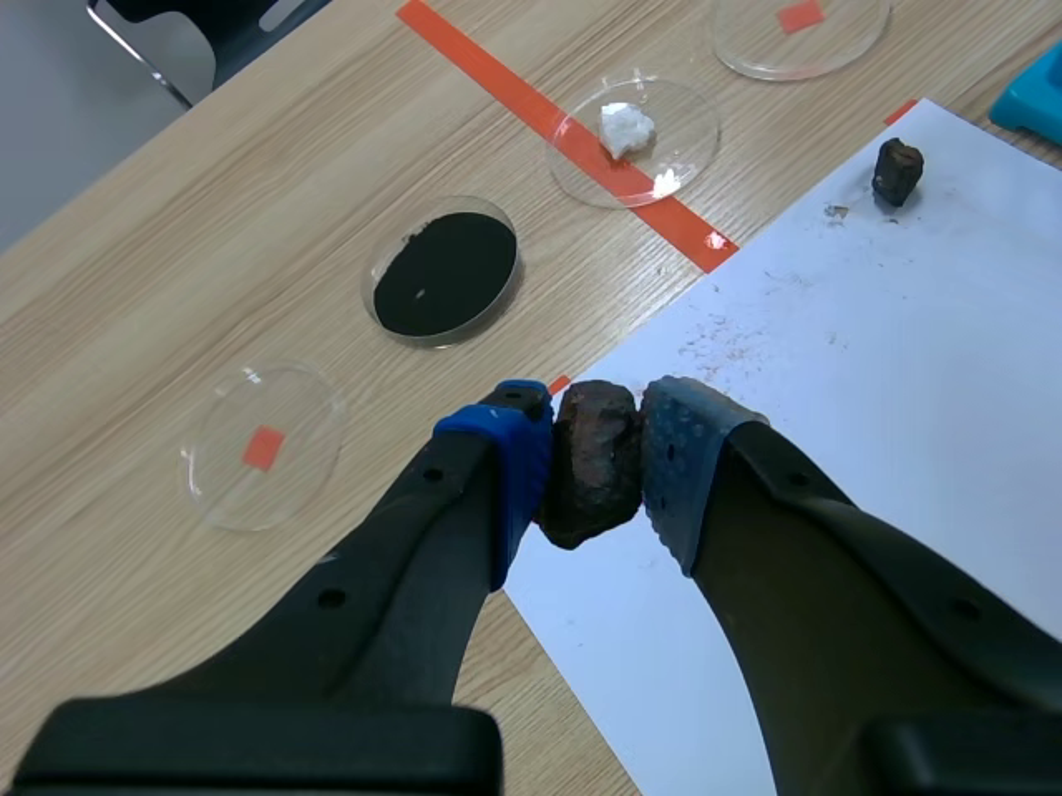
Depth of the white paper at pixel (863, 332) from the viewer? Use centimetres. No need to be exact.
28 cm
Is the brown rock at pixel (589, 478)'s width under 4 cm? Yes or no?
Yes
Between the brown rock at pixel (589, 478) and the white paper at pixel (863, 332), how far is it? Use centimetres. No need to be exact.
19 cm
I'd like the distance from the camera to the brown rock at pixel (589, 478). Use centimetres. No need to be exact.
14 cm
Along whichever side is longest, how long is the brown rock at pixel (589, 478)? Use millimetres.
37 mm
